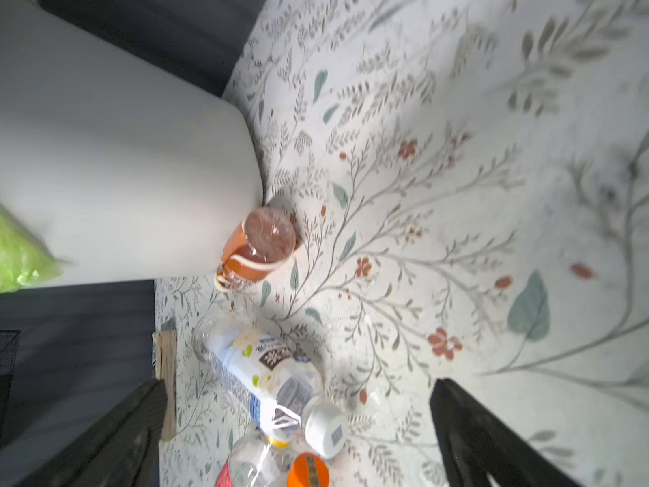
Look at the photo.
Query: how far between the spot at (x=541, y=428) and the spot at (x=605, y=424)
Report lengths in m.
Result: 0.023 m
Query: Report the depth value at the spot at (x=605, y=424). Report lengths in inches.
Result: 5.1 in
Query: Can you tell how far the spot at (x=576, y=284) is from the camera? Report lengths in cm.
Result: 13.9 cm
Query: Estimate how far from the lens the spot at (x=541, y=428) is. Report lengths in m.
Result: 0.145 m
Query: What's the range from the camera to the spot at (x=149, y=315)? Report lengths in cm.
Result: 77.6 cm
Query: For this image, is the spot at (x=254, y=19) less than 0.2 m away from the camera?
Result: Nope
